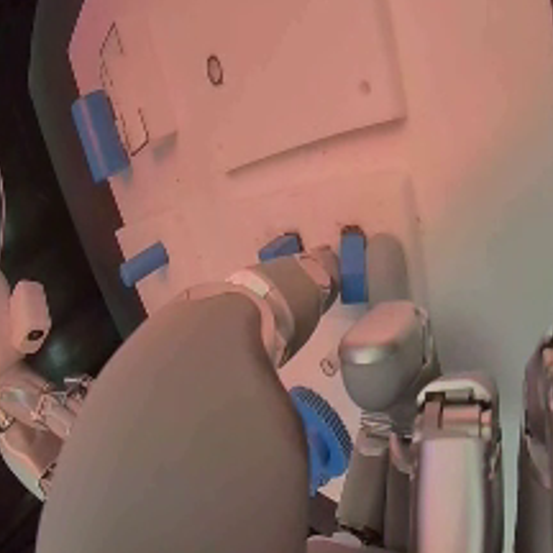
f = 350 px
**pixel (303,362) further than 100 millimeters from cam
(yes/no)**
yes

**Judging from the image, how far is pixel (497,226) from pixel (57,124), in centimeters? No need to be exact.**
56

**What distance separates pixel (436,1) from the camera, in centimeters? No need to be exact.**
9

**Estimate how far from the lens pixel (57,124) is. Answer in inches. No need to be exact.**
18

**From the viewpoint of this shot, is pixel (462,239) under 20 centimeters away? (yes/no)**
yes

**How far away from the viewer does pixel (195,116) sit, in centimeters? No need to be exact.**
20

